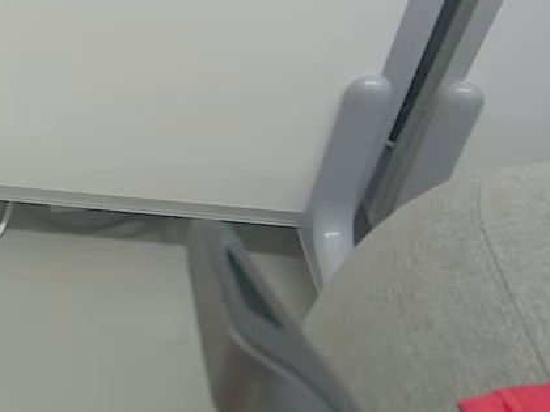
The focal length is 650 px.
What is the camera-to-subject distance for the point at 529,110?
66.2 cm

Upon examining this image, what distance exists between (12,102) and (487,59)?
420 mm

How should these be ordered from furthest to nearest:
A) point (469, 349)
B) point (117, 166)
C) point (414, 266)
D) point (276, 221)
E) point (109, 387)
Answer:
point (276, 221) → point (117, 166) → point (109, 387) → point (414, 266) → point (469, 349)

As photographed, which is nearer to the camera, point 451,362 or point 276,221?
point 451,362

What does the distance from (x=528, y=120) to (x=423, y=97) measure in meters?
0.099

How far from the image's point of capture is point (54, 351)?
1.911 ft

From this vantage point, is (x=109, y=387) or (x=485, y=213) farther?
(x=109, y=387)

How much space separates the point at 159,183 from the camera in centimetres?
65.5

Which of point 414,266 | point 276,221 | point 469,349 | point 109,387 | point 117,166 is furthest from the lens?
point 276,221

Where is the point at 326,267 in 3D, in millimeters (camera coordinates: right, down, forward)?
(46, 59, 664)

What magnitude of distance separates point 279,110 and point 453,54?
0.149 metres

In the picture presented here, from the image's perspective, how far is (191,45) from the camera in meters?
0.563

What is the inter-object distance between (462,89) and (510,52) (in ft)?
0.148

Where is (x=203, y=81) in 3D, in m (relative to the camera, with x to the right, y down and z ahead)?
(-0.064, -0.113, 0.588)

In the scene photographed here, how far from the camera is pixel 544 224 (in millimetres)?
308

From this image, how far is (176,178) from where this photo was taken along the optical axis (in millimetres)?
654

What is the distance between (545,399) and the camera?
0.731 feet

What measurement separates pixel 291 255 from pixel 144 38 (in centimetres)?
32.1

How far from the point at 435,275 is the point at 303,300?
421 millimetres

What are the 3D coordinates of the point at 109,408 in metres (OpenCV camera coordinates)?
(-0.143, 0.182, 0.556)

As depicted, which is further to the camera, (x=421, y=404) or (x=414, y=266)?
(x=414, y=266)

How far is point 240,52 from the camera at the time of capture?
577 millimetres

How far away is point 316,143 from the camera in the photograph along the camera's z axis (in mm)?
653
